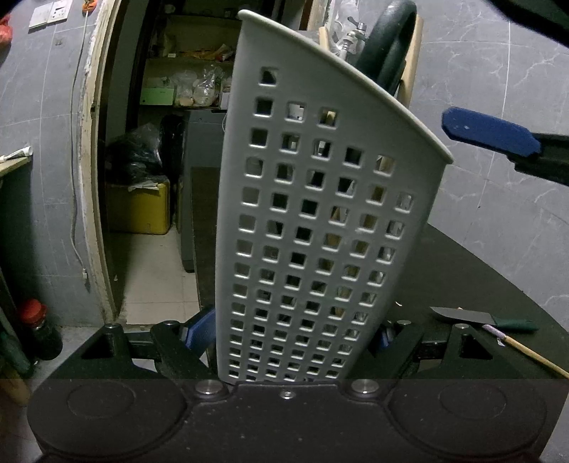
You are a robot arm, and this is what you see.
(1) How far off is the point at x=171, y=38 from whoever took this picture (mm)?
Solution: Depth: 1396 mm.
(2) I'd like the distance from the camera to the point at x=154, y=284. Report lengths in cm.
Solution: Approximately 140 cm.
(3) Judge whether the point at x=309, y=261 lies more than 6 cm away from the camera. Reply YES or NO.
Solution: YES
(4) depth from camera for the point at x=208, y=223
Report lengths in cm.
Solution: Roughly 33 cm from the viewpoint.
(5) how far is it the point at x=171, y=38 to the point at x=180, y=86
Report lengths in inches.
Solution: Looks like 17 in.
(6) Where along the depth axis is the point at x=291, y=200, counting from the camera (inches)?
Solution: Its depth is about 3 in.
